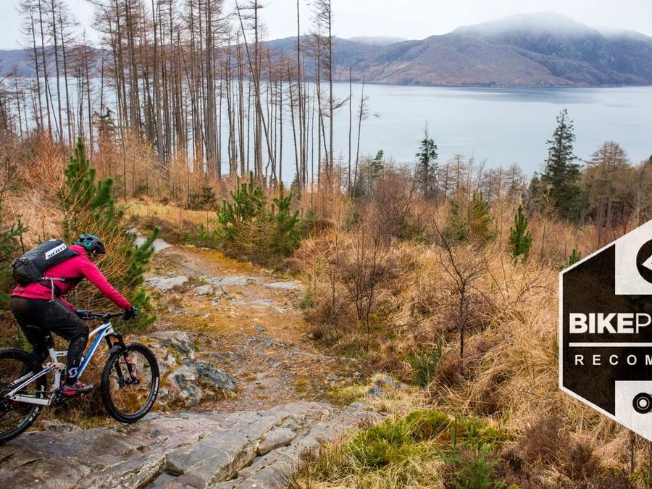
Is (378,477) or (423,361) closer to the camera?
(378,477)

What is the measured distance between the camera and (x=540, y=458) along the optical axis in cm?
345

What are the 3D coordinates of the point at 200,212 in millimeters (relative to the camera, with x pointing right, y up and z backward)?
(-4881, 1247, -19833)

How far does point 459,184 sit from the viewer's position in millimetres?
25542

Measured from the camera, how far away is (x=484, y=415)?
16.3 feet

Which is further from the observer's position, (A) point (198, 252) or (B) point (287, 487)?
(A) point (198, 252)

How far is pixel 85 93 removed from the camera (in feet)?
123

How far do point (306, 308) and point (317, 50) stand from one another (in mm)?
19188

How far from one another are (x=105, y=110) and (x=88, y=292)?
37575 millimetres

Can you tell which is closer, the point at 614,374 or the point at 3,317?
the point at 614,374

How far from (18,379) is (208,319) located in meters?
4.57

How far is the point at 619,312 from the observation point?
4.49 meters

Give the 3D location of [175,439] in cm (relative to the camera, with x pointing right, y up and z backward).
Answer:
(-129, -168, -438)

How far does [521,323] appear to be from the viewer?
6080mm

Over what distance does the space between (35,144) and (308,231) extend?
51.4ft

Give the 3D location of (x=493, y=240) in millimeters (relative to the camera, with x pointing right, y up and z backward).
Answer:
(4480, 115, -12925)

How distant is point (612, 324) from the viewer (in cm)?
456

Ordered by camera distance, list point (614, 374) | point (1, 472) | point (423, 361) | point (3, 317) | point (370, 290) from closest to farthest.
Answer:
point (1, 472), point (614, 374), point (3, 317), point (423, 361), point (370, 290)

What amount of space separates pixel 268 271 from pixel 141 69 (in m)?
26.3

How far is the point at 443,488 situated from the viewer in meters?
3.18

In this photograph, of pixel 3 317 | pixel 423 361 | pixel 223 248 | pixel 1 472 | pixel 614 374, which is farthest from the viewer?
pixel 223 248

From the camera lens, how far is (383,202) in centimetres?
925

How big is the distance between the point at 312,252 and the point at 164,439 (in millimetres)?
7873
